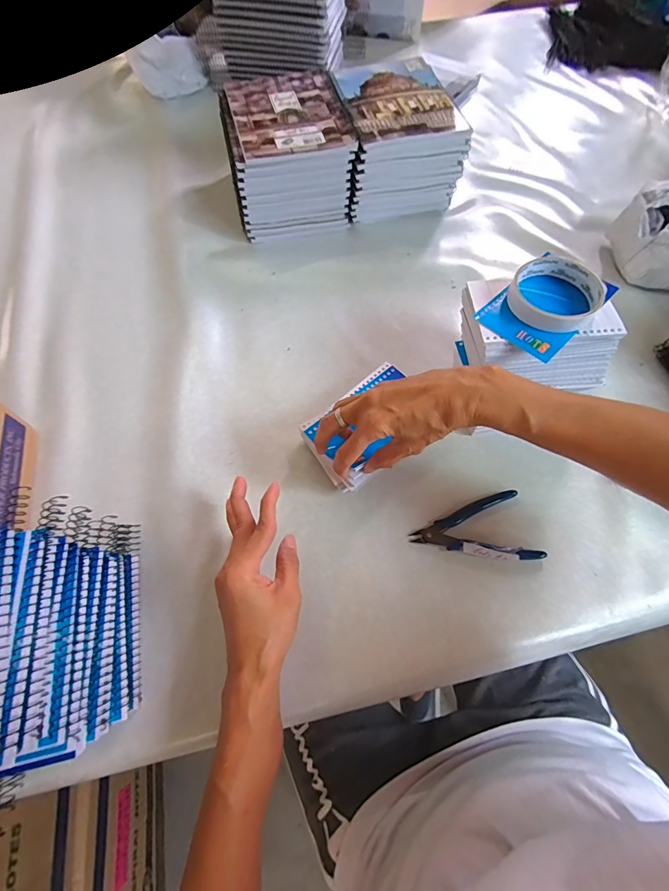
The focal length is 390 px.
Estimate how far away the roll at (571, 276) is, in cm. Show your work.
Edge pixels: (506, 294), (606, 294)
Physical size parallel to the image plane ≈ 9.4 cm
Apparent size = 606 − 506 = 100 px
Depth = focal length × physical size ÷ apparent size = 390 × 9.4 ÷ 100 = 36.7 cm
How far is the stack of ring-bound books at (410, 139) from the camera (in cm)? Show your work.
Edge pixels: (396, 60), (415, 214)
Physical size parallel to the image plane ≈ 23.7 cm
Apparent size = √((415 − 396)² + (214 − 60)²) = 155 px
Depth = focal length × physical size ÷ apparent size = 390 × 23.7 ÷ 155 = 59.6 cm
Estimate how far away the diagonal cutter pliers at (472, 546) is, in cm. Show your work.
Edge pixels: (408, 540), (546, 553)
Physical size parallel to the image plane ≈ 13.8 cm
Apparent size = √((546 − 408)² + (553 − 540)²) = 139 px
Depth = focal length × physical size ÷ apparent size = 390 × 13.8 ÷ 139 = 38.7 cm
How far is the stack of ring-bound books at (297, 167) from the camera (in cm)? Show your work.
Edge pixels: (279, 74), (306, 232)
Physical size parallel to the image plane ≈ 23.9 cm
Apparent size = √((306 − 279)² + (232 − 74)²) = 160 px
Depth = focal length × physical size ÷ apparent size = 390 × 23.9 ÷ 160 = 58.3 cm
